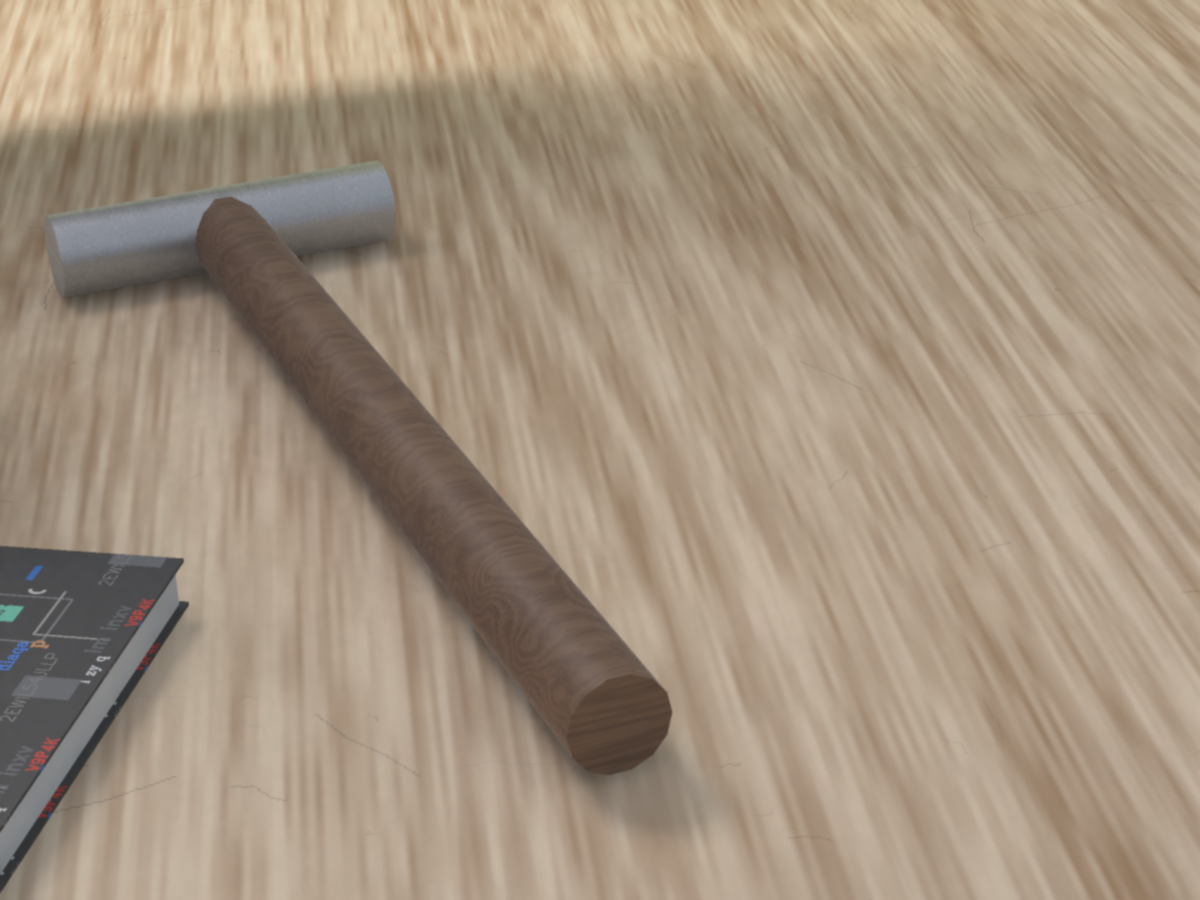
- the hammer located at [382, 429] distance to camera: 25.3 in
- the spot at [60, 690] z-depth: 21.8 in
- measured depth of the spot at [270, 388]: 28.5 in
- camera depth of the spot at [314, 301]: 28.2 in
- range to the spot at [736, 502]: 25.7 in
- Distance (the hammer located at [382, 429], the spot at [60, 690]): 5.0 in
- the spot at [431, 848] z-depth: 20.4 in
